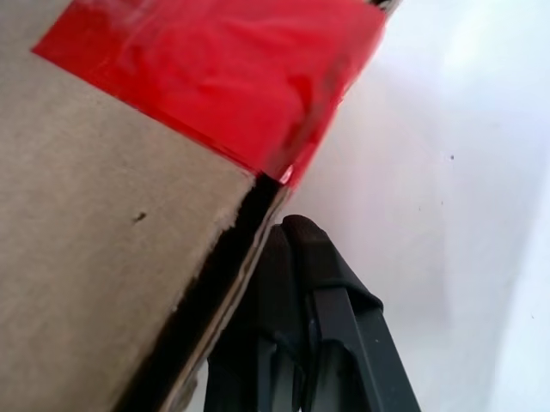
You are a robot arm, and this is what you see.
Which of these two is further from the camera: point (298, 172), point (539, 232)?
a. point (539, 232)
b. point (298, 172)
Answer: a. point (539, 232)
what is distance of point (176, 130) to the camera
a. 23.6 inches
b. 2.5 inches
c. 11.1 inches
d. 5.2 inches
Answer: b. 2.5 inches
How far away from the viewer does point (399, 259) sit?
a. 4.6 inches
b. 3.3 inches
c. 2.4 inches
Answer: a. 4.6 inches
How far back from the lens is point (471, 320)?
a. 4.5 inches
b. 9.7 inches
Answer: a. 4.5 inches
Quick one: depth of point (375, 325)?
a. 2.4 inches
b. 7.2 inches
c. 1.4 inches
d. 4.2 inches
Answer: a. 2.4 inches
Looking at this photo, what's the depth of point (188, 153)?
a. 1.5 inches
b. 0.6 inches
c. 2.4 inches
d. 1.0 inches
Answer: c. 2.4 inches
